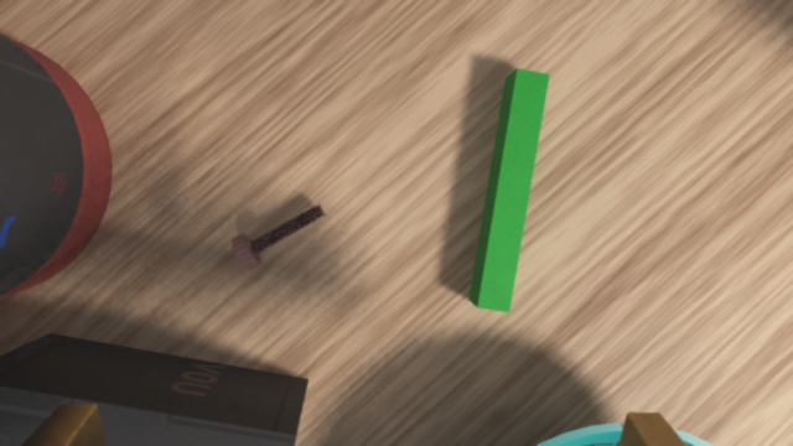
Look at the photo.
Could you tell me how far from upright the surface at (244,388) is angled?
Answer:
0°
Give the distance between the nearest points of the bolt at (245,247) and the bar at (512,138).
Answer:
4.4cm
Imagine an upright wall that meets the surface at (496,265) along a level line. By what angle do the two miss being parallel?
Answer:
90°
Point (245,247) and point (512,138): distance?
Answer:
7.6cm
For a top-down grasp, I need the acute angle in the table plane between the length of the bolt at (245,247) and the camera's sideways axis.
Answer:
29°
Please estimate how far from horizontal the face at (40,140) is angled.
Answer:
90°
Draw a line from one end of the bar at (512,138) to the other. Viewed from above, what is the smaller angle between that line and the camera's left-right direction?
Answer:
81°
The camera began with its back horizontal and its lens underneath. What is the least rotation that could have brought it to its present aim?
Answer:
6°
